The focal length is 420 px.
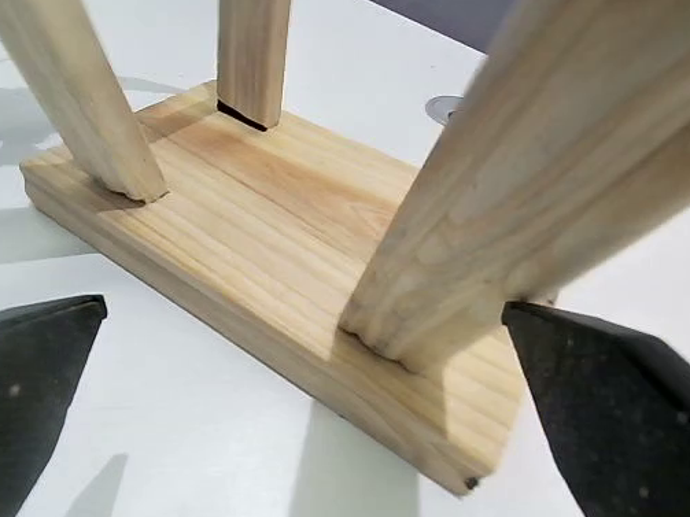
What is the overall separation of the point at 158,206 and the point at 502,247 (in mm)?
148

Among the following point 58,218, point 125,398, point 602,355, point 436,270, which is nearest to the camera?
point 602,355

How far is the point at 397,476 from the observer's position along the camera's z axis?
141mm

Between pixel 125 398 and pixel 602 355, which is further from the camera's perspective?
pixel 125 398

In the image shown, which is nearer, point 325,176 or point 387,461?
point 387,461

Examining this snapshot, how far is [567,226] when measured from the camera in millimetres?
90

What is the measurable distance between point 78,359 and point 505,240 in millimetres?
96

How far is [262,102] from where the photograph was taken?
0.791ft

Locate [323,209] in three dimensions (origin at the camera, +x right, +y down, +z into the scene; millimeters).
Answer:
(-11, -24, 203)

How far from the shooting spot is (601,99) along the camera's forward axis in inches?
2.93

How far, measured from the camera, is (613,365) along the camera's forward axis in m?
0.067

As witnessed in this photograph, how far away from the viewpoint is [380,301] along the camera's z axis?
5.32 inches

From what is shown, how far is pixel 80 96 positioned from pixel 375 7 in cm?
47.2

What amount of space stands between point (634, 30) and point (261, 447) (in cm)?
14.3

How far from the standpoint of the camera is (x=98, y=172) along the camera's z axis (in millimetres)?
178

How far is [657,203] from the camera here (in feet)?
0.263

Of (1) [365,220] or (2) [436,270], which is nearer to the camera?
(2) [436,270]

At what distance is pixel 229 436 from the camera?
0.141m

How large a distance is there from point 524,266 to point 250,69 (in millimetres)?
194

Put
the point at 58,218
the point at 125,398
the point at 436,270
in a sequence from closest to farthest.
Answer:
the point at 436,270 → the point at 125,398 → the point at 58,218

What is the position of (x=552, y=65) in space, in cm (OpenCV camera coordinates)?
(3.5, -3.2, 7.6)

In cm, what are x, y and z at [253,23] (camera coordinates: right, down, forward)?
(-4.8, -12.0, 21.8)
